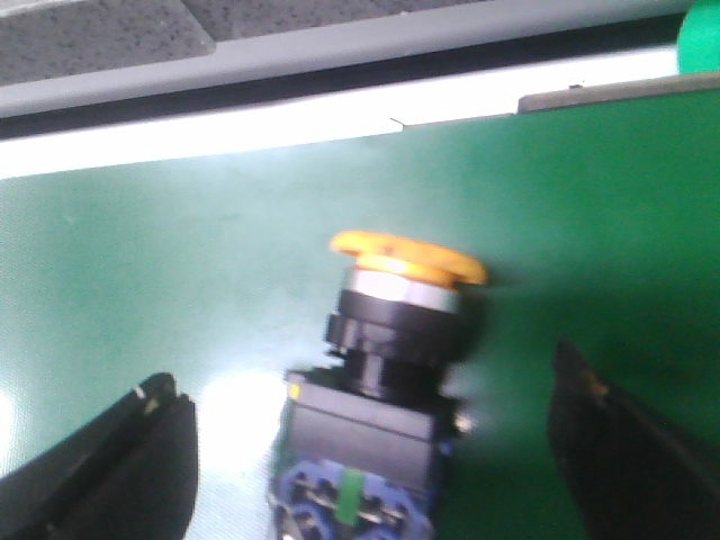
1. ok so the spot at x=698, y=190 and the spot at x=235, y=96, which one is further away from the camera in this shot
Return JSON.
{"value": "spot at x=235, y=96"}
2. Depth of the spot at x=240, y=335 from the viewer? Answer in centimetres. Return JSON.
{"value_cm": 16.0}
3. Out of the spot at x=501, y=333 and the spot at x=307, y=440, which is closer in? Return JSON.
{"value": "spot at x=307, y=440"}
